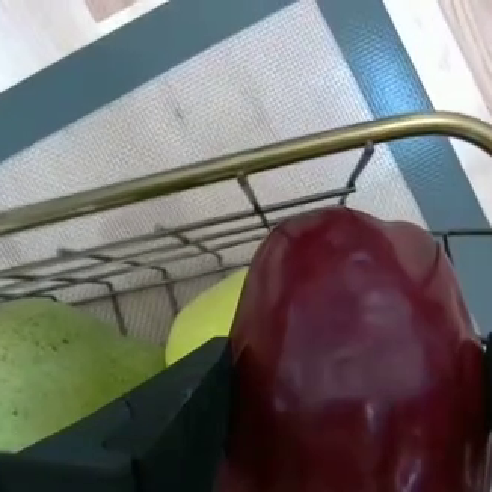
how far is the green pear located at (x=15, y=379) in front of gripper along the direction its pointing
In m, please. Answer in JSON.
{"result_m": 0.035}
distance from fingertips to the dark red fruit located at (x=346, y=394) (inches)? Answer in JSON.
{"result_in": 0.8}
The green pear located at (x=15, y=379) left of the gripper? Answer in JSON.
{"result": true}
